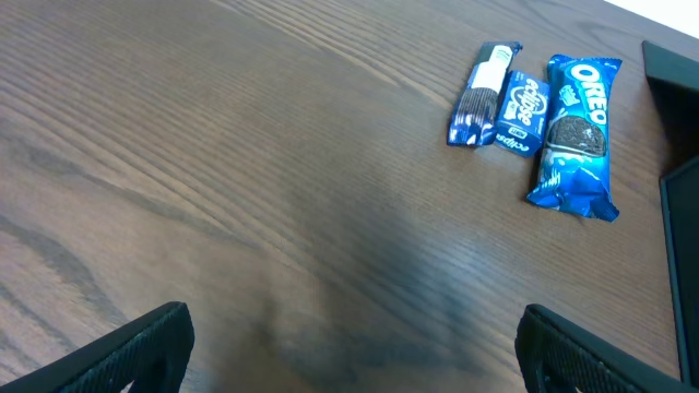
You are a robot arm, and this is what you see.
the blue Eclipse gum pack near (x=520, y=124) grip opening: 36 millimeters
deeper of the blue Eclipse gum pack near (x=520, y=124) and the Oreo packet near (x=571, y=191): the blue Eclipse gum pack
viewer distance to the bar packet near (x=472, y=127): 258 millimeters
